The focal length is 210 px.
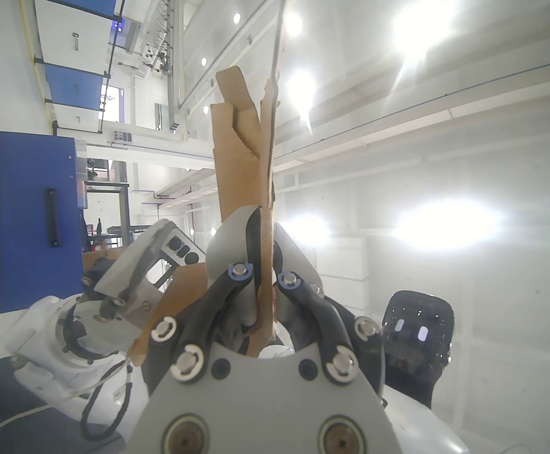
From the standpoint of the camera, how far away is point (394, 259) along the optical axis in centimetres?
481.3

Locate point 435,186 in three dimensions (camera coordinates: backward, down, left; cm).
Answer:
(-404.9, -83.0, -342.2)

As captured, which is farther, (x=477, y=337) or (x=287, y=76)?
(x=287, y=76)

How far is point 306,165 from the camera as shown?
21.318 feet

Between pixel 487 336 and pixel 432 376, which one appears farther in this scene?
pixel 487 336

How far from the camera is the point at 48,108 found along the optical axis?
402.7cm

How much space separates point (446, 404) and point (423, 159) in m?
5.318

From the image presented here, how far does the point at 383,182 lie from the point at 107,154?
7.510 m

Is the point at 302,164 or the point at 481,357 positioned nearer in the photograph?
the point at 481,357

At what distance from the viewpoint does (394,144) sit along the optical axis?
176.24 inches

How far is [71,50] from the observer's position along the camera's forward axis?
2.867 meters

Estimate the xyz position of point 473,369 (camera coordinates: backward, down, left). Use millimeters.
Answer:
(-3689, 2848, -4139)

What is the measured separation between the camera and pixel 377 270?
5.116 meters

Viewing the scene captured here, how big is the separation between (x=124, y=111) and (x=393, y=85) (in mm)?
7997

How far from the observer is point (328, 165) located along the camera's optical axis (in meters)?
5.982

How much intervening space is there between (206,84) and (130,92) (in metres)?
3.040

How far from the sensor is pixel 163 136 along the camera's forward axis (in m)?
6.348
